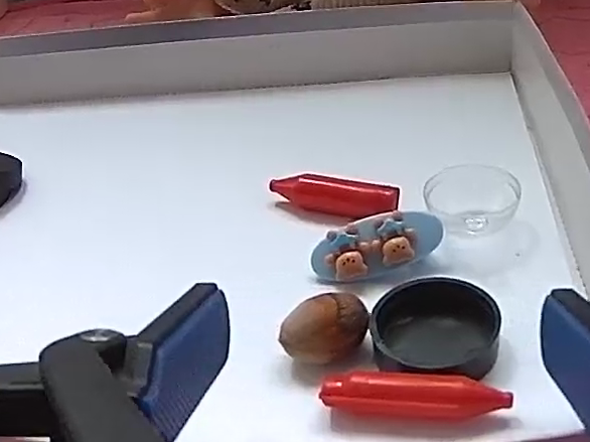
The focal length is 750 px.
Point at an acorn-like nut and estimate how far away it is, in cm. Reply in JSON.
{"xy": [321, 329], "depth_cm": 18.4}
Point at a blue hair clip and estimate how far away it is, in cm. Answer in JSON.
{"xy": [379, 248], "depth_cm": 21.6}
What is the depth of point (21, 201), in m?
0.261
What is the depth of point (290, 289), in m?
0.216
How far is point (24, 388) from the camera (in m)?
0.081
